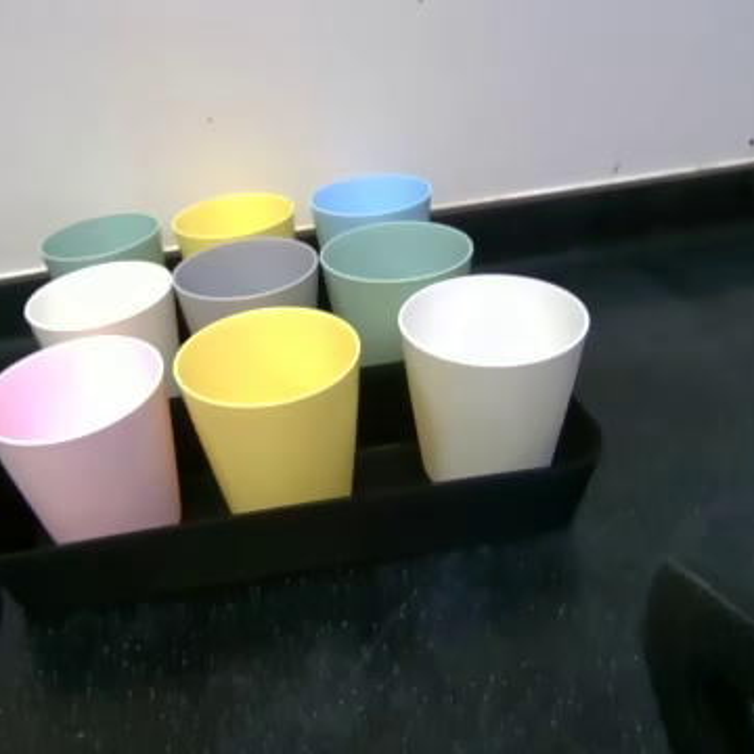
A person facing toward the camera: which side of the yellow cup at column 269, row 363 is the pink cup at column 74, row 407 on for them, left or right? Answer in JSON.
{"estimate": "right"}

Should I tell a person facing the camera to turn to their right from the pink cup at column 74, row 407 to find the yellow cup at column 269, row 363? Answer in JSON.
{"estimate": "no"}

If you guide a person facing the camera toward the white cup at column 493, row 325 by clock directions, with 12 straight ahead, is it closer to 3 o'clock or 9 o'clock? Answer in JSON.
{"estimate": "9 o'clock"}

